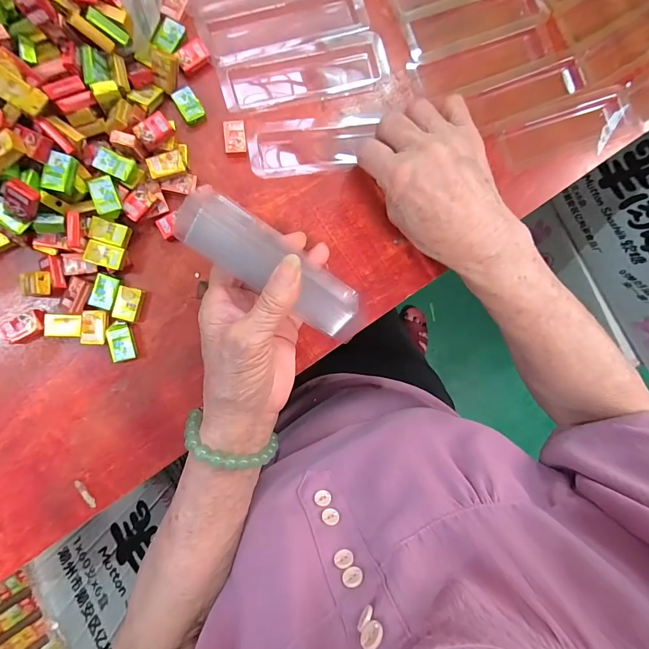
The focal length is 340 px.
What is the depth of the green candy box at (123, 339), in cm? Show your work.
Endpoints: (115, 320), (125, 361)
True size ≈ 3.2 cm
Size in the image = sqrt((125 - 115)^2 + (361 - 320)^2) = 42 px
Distance from the camera = focal length * true size / size in the image = 340 * 3.2 / 42 = 25.9 cm
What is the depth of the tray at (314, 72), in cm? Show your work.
Endpoints: (222, 94), (386, 55)
True size ≈ 14.0 cm
Size in the image = sqrt((386 - 222)^2 + (94 - 55)^2) = 169 px
Distance from the camera = focal length * true size / size in the image = 340 * 14.0 / 169 = 28.2 cm
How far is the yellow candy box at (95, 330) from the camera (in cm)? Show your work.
Endpoints: (94, 310), (94, 345)
True size ≈ 2.7 cm
Size in the image = 345 - 310 = 35 px
Distance from the camera = focal length * true size / size in the image = 340 * 2.7 / 35 = 26.2 cm
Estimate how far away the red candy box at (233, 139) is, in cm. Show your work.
Endpoints: (233, 120), (236, 154)
True size ≈ 2.8 cm
Size in the image = sqrt((236 - 233)^2 + (154 - 120)^2) = 34 px
Distance from the camera = focal length * true size / size in the image = 340 * 2.8 / 34 = 28.0 cm
